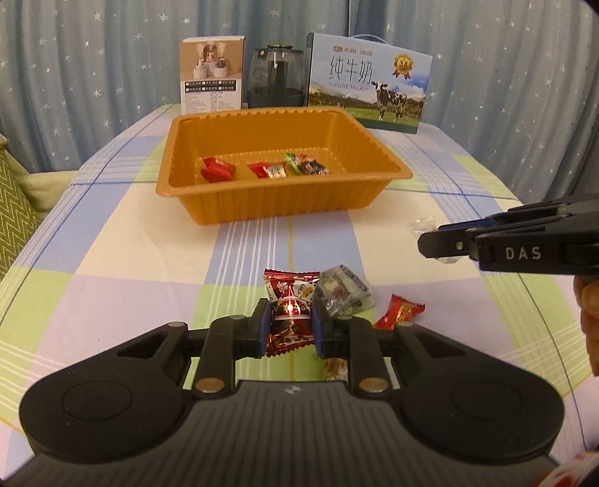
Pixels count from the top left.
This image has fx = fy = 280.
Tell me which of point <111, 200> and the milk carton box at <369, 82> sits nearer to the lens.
point <111, 200>
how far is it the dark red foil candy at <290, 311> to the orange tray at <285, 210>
17.4 centimetres
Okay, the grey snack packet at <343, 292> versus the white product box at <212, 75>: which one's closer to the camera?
the grey snack packet
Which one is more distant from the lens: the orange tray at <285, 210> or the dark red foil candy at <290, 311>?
the orange tray
